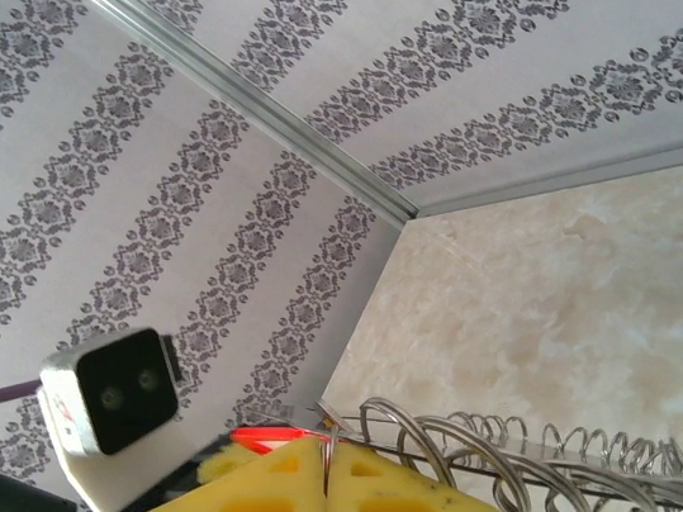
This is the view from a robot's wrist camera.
[INFO] point [589, 51] depth from viewpoint: 460 millimetres
[INFO] point [427, 298] z-depth: 685 millimetres
[INFO] farther item, point [167, 344] vs point [403, 152]: Point [403, 152]
[INFO] camera depth of point [345, 190]: 872 millimetres
[INFO] point [645, 281] distance from lens: 428 millimetres
[INFO] 3D distance between point [167, 344] and point [589, 51]: 446 millimetres
[INFO] point [645, 281] distance from point [345, 190]: 528 millimetres
